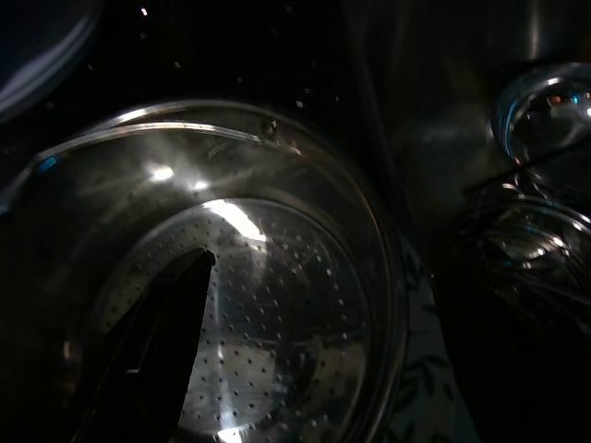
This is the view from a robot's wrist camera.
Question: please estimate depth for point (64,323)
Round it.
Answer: Maybe 23 centimetres.

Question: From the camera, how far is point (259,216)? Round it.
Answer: That's 23 centimetres.

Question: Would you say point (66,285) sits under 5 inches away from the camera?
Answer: no

